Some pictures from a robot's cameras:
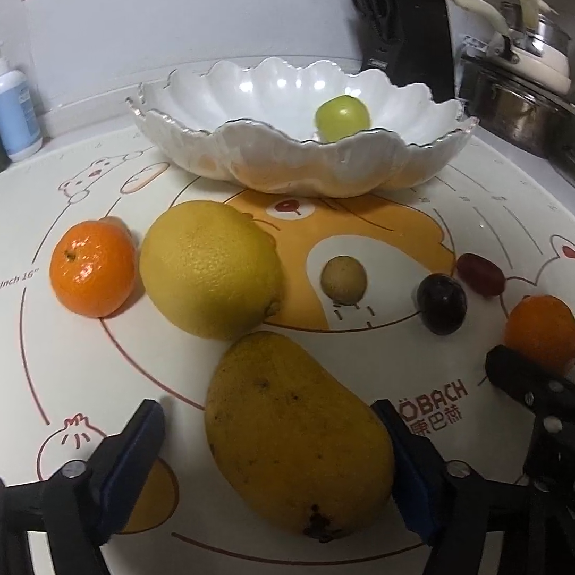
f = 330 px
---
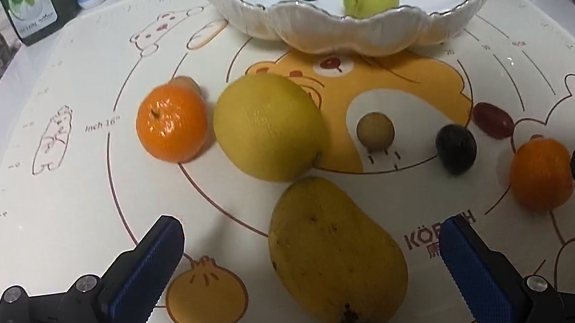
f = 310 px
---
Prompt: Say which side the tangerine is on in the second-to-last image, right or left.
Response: Left.

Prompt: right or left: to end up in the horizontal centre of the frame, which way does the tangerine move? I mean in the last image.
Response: Left.

